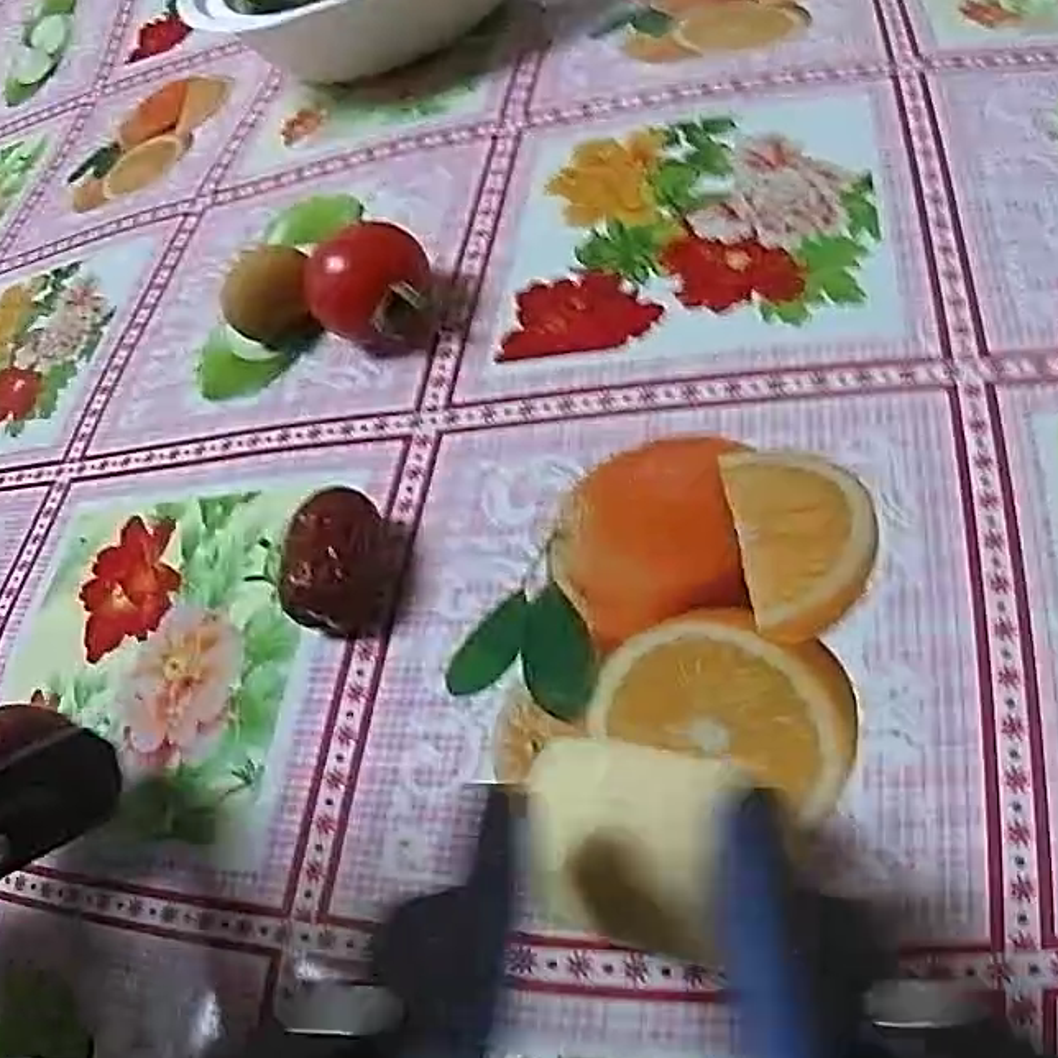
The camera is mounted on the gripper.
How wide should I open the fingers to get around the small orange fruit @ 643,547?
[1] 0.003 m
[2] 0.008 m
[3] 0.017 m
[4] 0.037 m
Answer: 4
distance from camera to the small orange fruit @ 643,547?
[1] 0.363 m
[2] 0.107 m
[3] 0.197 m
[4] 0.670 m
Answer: 3
